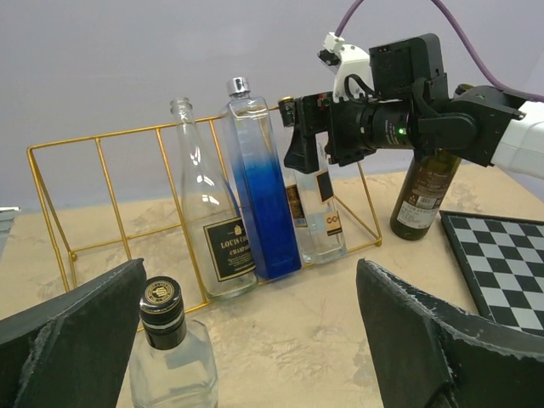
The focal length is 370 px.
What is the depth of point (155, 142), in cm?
69.8
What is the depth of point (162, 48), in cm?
60.9
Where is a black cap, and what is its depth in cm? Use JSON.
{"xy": [160, 302], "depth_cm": 23.4}
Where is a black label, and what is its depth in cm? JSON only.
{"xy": [228, 241], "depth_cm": 51.0}
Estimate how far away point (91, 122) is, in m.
0.648
